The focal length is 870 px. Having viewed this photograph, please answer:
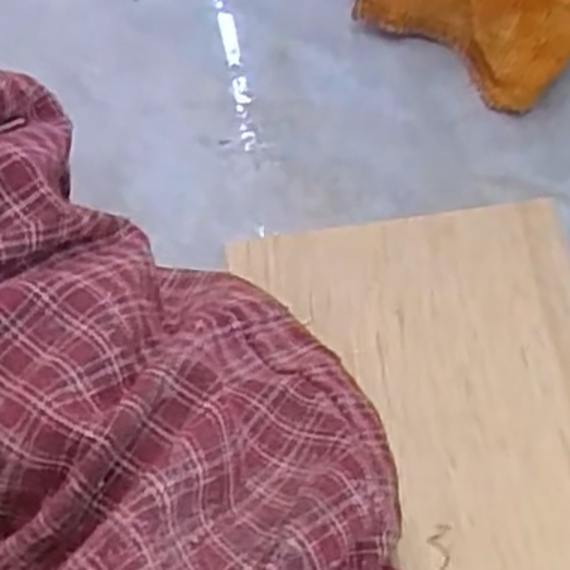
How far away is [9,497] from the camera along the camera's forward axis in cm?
17.0

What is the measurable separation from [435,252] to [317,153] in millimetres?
112

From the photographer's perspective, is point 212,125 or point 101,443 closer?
point 101,443

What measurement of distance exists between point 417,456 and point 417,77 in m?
0.192

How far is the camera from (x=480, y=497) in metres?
0.229

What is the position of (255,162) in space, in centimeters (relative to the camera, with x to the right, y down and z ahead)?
(-1.2, -5.1, 36.0)

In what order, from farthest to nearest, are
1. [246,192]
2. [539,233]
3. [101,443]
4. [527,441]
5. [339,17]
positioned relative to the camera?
[339,17]
[246,192]
[539,233]
[527,441]
[101,443]

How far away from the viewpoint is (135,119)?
0.378 metres

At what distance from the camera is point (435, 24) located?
1.215ft

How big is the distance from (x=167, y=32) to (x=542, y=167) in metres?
0.177

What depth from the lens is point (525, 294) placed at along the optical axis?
0.831 ft

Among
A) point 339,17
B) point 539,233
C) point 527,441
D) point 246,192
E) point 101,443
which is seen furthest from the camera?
point 339,17

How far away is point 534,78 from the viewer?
1.143 feet

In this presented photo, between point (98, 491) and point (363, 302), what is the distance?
4.32 inches

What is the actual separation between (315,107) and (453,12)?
6.9 centimetres

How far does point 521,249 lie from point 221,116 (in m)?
0.161

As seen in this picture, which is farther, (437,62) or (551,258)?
(437,62)

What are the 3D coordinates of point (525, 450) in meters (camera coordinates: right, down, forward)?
(0.065, 0.045, 0.235)

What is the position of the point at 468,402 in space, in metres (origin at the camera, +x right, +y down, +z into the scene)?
(0.051, 0.033, 0.240)

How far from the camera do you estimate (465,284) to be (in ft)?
0.839

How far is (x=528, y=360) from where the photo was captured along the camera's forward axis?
0.801ft

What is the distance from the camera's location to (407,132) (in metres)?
0.355

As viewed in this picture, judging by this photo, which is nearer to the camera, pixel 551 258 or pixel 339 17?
pixel 551 258
